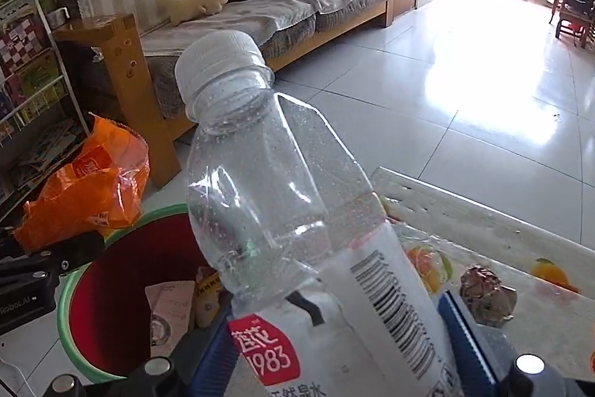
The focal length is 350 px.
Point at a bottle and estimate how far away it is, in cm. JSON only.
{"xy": [338, 325], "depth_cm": 7.9}
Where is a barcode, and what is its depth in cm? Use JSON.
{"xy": [372, 274], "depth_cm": 8.4}
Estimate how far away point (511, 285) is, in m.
0.352
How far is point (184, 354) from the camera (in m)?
0.079
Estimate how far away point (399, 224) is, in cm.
41.4
